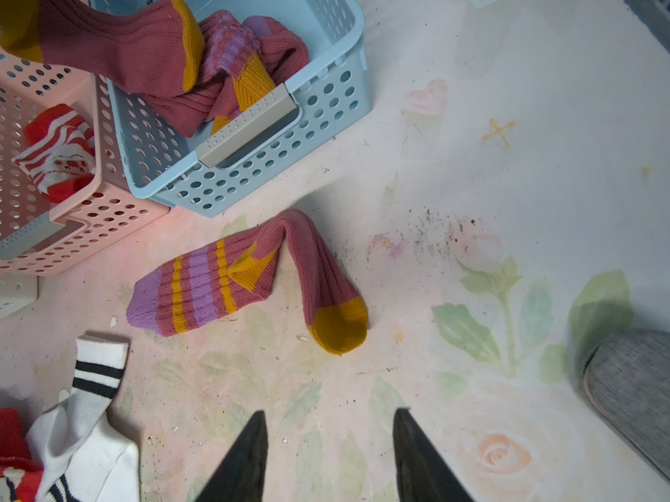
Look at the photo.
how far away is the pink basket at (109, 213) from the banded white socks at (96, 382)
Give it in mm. 172 millimeters
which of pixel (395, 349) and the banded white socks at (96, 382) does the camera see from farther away the banded white socks at (96, 382)
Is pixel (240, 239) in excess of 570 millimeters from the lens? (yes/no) no
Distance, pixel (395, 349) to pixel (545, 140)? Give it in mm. 194 millimeters
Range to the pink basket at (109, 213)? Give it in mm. 278 millimeters
